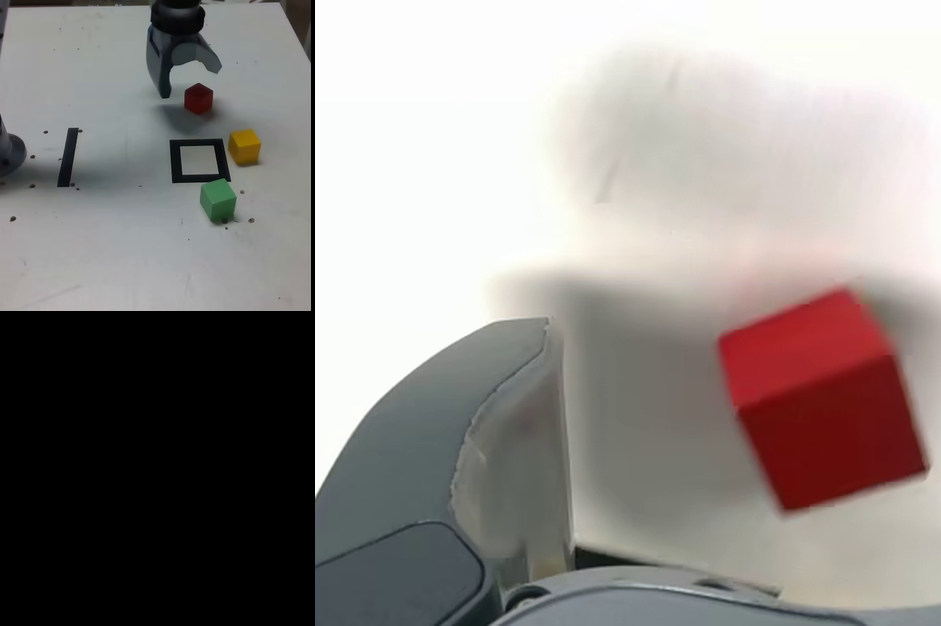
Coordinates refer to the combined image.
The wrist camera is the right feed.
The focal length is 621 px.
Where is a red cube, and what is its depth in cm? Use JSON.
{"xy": [821, 398], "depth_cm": 14.8}
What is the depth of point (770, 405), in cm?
15.1
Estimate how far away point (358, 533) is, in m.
0.076
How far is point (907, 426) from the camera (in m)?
0.149
